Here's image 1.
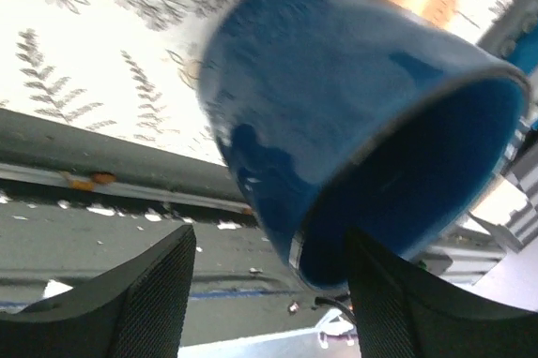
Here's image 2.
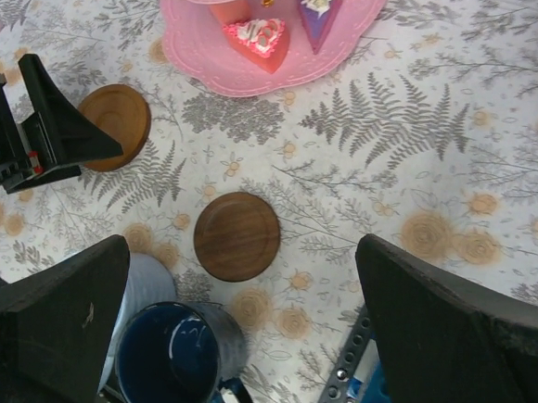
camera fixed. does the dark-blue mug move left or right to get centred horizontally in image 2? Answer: Right
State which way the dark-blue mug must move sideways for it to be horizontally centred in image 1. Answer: Left
